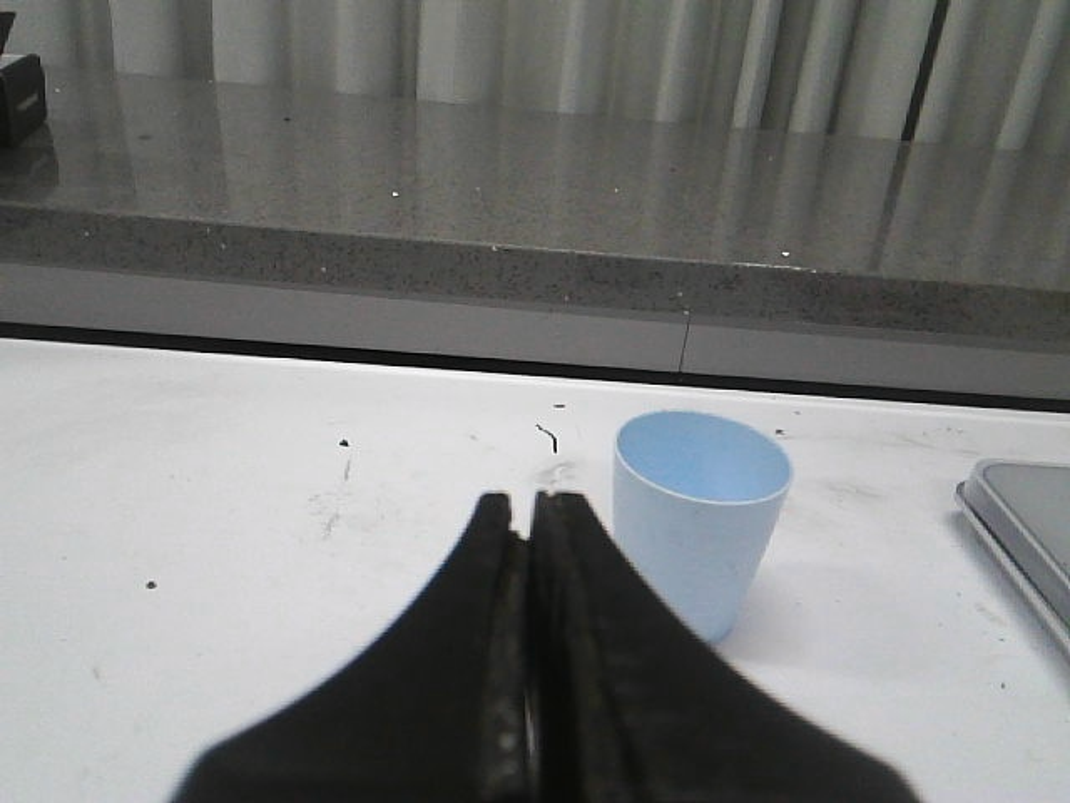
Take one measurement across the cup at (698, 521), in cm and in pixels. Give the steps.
Actual span ≈ 6.7 cm
Edge pixels: (614, 486), (765, 549)
Span in the image = √((765 - 614)² + (549 - 486)²) = 164 px
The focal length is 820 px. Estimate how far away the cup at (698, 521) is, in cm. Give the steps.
Distance from the camera = focal length · actual span / span in the image = 820 · 6.7 / 164 = 33.5 cm
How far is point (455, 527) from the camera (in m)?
0.425
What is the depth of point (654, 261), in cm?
55.9
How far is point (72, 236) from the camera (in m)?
0.562
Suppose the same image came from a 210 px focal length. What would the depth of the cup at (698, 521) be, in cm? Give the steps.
Distance from the camera = focal length · actual span / span in the image = 210 · 6.7 / 164 = 8.6 cm
